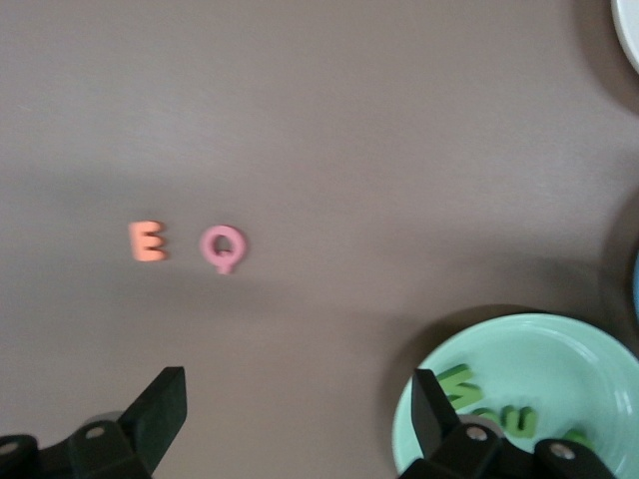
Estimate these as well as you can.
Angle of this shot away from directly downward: 9°
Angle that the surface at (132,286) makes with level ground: 0°
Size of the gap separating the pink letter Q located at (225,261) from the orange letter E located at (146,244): 0.027 metres
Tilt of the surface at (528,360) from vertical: 88°
